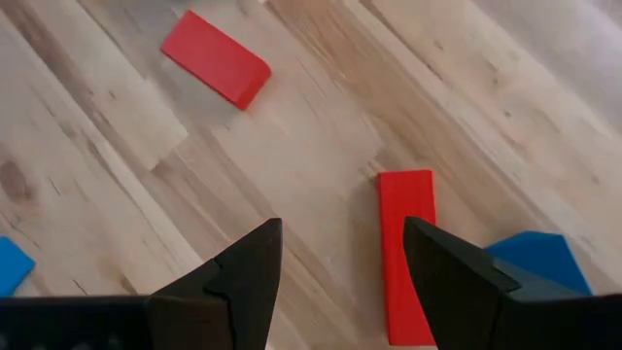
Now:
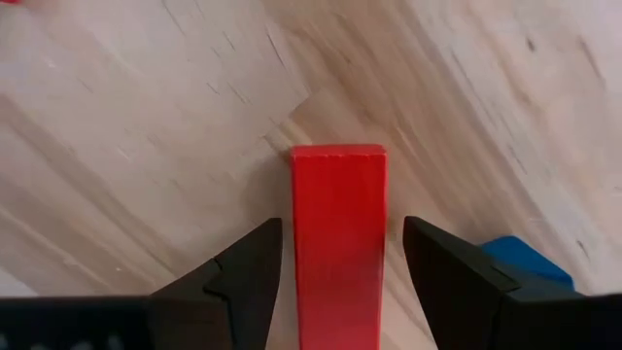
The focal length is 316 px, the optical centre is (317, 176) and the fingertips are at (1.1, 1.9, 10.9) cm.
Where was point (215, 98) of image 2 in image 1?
[332, 150]
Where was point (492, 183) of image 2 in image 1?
[504, 194]
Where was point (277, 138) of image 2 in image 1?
[367, 170]
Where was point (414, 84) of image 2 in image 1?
[443, 136]
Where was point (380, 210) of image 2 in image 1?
[432, 213]
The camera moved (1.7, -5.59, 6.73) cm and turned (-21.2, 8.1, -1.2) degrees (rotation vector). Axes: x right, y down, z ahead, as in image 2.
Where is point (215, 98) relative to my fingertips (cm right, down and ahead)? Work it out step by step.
Same point in image 1: (332, 150)
Lens distortion: small
With the camera's turn undone = (332, 150) rotated by (21.2, -8.1, 1.2) degrees = (288, 22)
Parallax in y = 22 − 98 = -76 px
Pixels from centre = 22 − 176 = -154 px
Depth = (focal length × move down − pixels from centre × move ahead) ÷ parallax = (316 × (-5.59) − (-154) × 6.73) ÷ (-76) = (-1766.44 − (-1036.42)) ÷ (-76) = -730.02 ÷ (-76) = 9.6 cm
Right of the camera = (x − centre x) × depth ÷ focal length = (215 − 317) × 9.6 ÷ 316 = -3.1 cm
Down from the camera = (y − centre y) × depth ÷ focal length = (98 − 176) × 9.6 ÷ 316 = -2.4 cm
From the fingertips = (right, down, depth) − fingertips = (-3.1, -2.4, 9.6) − (1.1, 1.9, 10.9) = (-4.2, -4.3, -1.3) cm
Between the fingers? no
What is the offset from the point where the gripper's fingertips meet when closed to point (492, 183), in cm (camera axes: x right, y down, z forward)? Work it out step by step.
Same point in image 1: (504, 194)
Lens distortion: small
With the camera's turn undone = (504, 194) rotated by (21.2, -8.1, 1.2) degrees = (455, 80)
Parallax in y = 80 − 183 = -103 px
Pixels from centre = 80 − 176 = -96 px
Depth = (focal length × move down − pixels from centre × move ahead) ÷ parallax = (316 × (-5.59) − (-96) × 6.73) ÷ (-103) = (-1766.44 − (-646.08)) ÷ (-103) = -1120.36 ÷ (-103) = 10.9 cm
Right of the camera = (x − centre x) × depth ÷ focal length = (492 − 317) × 10.9 ÷ 316 = 6.0 cm
Down from the camera = (y − centre y) × depth ÷ focal length = (183 − 176) × 10.9 ÷ 316 = 0.2 cm
From the fingertips = (right, down, depth) − fingertips = (6.0, 0.2, 10.9) − (1.1, 1.9, 10.9) = (4.9, -1.7, 0.0) cm
Between the fingers? maybe
